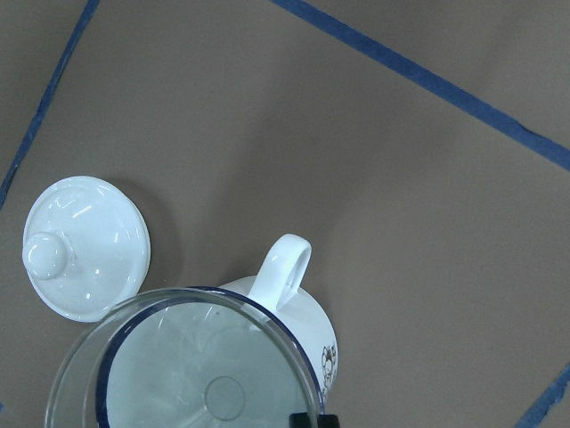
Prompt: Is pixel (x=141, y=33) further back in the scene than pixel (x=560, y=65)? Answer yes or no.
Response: Yes.

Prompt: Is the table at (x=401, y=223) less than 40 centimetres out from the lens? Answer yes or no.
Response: Yes.

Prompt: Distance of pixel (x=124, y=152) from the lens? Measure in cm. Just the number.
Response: 30.6

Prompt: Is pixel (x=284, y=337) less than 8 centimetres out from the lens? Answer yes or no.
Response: No.

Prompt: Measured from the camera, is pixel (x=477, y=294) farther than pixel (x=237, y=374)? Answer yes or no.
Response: Yes.

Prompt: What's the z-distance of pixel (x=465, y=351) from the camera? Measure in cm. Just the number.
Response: 24.7

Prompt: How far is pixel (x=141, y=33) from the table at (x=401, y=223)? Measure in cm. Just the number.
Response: 22.6

